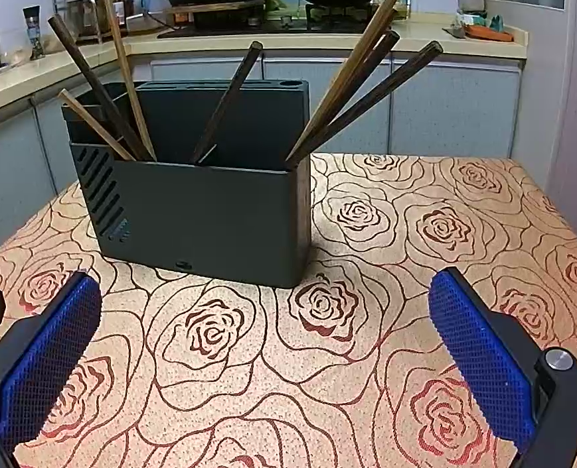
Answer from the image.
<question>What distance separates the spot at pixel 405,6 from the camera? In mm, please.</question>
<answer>1357 mm</answer>
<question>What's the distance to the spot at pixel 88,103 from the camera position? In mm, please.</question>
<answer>339 mm</answer>
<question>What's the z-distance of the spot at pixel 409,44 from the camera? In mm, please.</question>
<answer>970 mm</answer>
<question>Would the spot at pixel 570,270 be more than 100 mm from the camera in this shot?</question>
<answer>yes</answer>
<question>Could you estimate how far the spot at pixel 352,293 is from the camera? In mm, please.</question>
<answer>348 mm</answer>
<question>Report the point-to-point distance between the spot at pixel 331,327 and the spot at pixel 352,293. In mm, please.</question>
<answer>44 mm</answer>
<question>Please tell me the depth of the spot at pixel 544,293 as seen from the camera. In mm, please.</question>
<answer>320 mm</answer>
